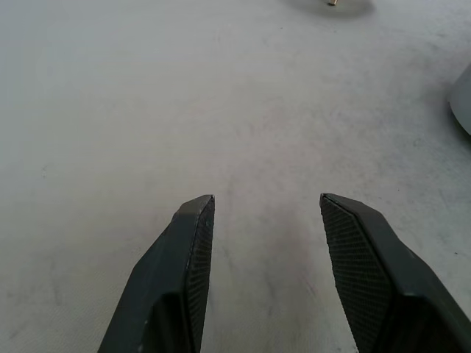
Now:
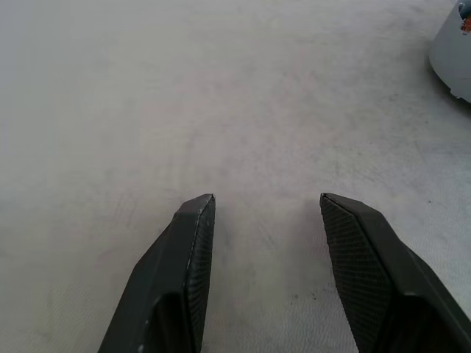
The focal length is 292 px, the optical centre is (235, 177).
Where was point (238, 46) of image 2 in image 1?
[265, 83]
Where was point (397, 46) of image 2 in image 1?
[417, 87]
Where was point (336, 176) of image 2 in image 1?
hidden
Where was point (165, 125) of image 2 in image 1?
[200, 165]
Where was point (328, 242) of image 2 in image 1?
on the gripper
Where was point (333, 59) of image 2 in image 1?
[356, 99]
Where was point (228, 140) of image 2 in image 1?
[261, 182]
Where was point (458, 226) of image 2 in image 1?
out of view
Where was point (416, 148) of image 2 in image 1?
[439, 196]
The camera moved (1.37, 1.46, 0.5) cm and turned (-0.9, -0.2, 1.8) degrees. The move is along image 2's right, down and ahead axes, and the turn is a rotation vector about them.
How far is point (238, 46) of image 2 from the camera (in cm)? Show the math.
Same point in image 1: (265, 83)
Lens distortion: small
Without the rotation = (265, 83) rotated by (0.9, 0.2, -1.8) degrees = (263, 77)
Shift in y = 77 - 46 = 31 px
Pixels from centre = 77 - 177 = -100 px
Depth = (focal length · move down - pixels from centre · move ahead) / shift = (292 · 1.46 - (-100) · 0.5) / 31 = (426.32 - (-50)) / 31 = 476.32 / 31 = 15.4 cm
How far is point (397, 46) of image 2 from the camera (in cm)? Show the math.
Same point in image 1: (417, 87)
Lens distortion: small
Without the rotation = (417, 87) rotated by (0.9, 0.2, -1.8) degrees = (416, 76)
Shift in y = 76 - 46 = 30 px
Pixels from centre = 76 - 177 = -101 px
Depth = (focal length · move down - pixels from centre · move ahead) / shift = (292 · 1.46 - (-101) · 0.5) / 30 = (426.32 - (-50.5)) / 30 = 476.82 / 30 = 15.9 cm
